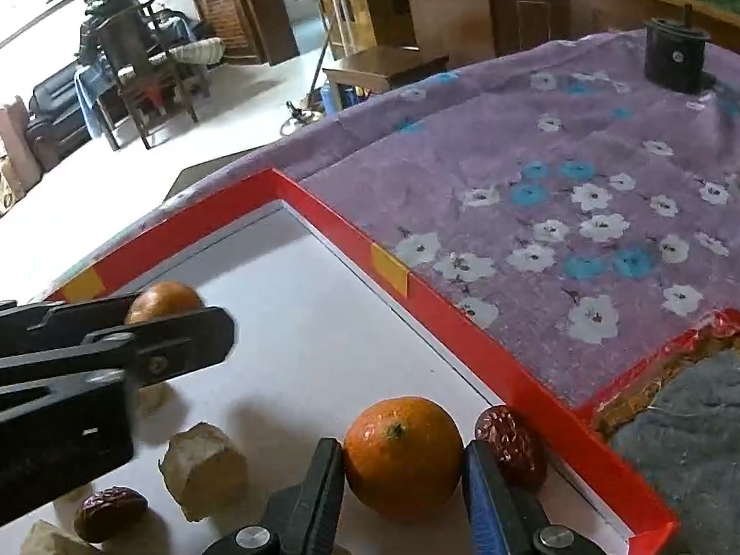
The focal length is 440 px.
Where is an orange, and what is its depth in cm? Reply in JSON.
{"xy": [405, 445], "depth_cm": 10.8}
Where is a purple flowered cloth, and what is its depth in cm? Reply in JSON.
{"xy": [584, 206], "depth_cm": 21.6}
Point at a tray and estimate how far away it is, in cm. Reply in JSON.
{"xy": [338, 328], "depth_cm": 18.3}
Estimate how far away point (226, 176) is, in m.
0.282
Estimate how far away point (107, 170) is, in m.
2.433
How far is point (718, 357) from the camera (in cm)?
14.0
